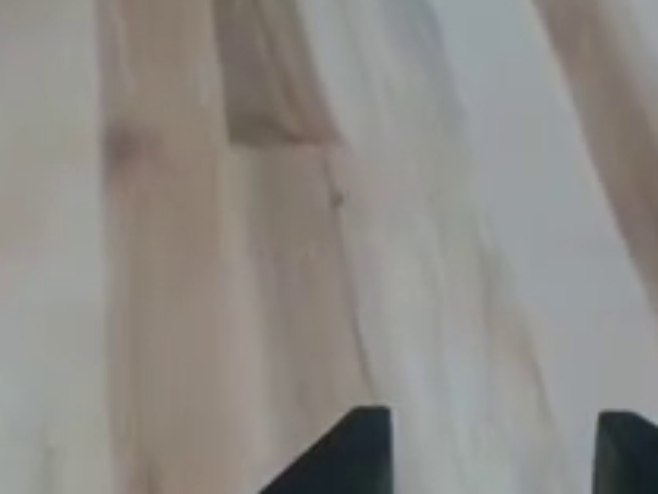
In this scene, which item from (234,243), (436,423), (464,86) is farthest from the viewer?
(464,86)

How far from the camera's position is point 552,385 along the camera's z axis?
0.31m

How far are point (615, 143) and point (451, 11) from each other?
0.284 ft

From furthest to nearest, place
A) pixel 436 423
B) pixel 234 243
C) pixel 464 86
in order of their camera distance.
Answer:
1. pixel 464 86
2. pixel 234 243
3. pixel 436 423

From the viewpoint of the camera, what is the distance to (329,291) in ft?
1.08

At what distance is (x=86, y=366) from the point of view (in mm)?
306

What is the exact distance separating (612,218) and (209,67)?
155mm

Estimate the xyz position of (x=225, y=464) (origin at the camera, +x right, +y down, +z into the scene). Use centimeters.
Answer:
(-2.9, 6.1, 29.1)

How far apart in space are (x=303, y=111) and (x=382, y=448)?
285 mm

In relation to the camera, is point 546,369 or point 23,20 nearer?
point 546,369

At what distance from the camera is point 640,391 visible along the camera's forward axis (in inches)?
12.35

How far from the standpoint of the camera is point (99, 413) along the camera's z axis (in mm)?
298

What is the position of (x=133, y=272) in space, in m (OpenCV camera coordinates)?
(-0.060, 0.008, 0.327)

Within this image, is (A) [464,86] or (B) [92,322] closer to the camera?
(B) [92,322]

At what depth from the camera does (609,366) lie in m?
0.32

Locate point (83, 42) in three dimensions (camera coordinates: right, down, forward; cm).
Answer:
(-8.8, -7.4, 38.5)

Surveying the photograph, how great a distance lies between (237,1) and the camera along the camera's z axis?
40.4 cm

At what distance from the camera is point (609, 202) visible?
1.174 ft

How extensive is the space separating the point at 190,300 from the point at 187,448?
50 millimetres

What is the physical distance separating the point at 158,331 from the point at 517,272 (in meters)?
0.12

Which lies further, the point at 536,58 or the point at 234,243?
the point at 536,58

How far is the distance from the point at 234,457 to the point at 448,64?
0.18 metres

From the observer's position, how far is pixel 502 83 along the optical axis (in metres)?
0.39
